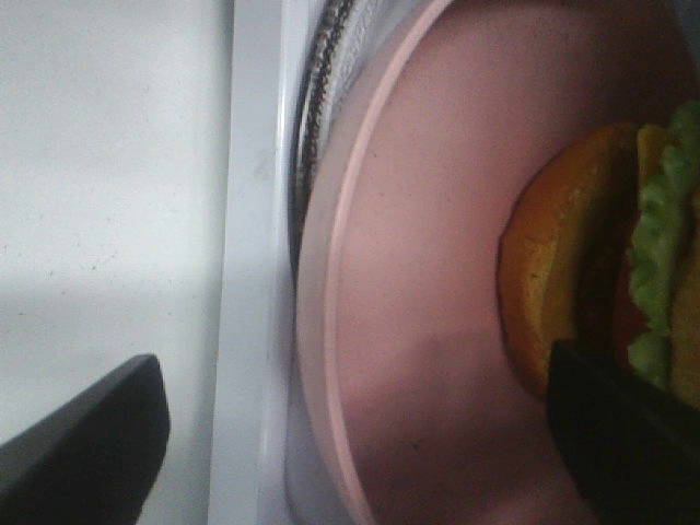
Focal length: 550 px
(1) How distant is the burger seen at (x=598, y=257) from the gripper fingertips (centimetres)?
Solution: Distance from the claw tips to the burger seen at (x=598, y=257) is estimated at 9.9 cm.
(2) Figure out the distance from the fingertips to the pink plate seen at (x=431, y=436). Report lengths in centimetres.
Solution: The separation between the fingertips and the pink plate seen at (x=431, y=436) measures 6.9 cm.
